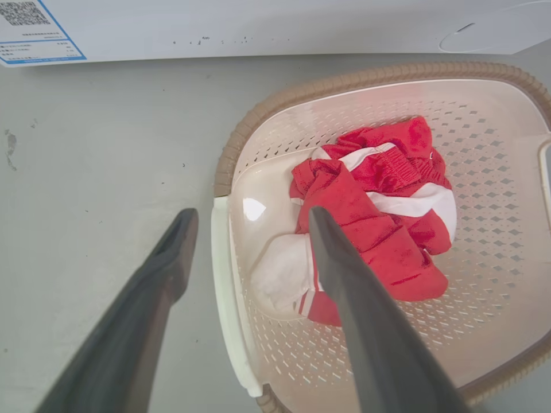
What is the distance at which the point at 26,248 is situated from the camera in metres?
0.332

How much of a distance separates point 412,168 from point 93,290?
0.403 m

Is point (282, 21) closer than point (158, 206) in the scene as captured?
Yes

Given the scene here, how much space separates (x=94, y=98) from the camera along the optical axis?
0.357 meters

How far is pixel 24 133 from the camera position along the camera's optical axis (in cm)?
34.3

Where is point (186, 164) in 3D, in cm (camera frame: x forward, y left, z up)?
(36.4, 11.8, 5.5)

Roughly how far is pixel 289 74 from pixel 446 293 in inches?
13.65

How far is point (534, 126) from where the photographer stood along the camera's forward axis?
0.926 ft

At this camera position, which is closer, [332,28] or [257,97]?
[332,28]

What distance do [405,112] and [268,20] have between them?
0.178 m

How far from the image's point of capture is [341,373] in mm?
262

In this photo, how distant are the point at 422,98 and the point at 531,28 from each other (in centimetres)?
15.6

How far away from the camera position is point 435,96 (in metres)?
0.291

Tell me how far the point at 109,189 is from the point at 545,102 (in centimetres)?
48.3

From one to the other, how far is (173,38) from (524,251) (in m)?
0.426

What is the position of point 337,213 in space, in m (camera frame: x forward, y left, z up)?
(0.306, -0.067, -0.007)

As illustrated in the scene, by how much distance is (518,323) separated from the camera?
284 mm

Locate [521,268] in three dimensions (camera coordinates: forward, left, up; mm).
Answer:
(307, -265, -67)

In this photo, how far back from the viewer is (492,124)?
0.306 meters

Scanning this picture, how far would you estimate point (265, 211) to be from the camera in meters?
0.375

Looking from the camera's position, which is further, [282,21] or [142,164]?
[142,164]
